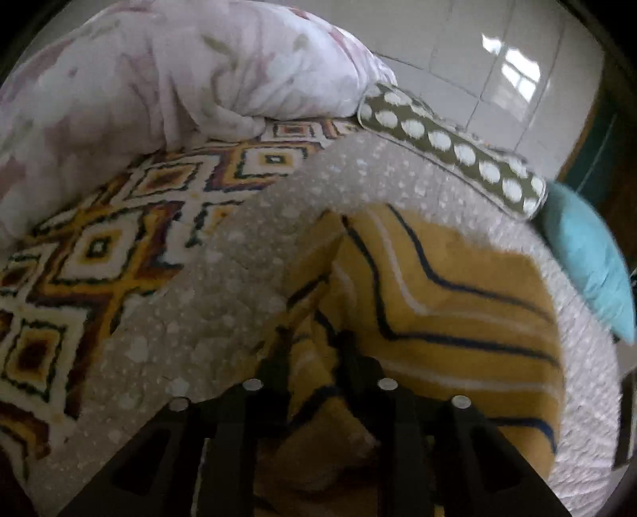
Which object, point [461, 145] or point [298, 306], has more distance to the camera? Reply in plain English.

That's point [461, 145].

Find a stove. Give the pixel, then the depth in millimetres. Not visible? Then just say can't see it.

can't see it

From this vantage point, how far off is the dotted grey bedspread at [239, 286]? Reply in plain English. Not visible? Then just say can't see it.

About 165 mm from the camera.

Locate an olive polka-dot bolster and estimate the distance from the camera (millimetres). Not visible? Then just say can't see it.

[450, 147], 342 mm

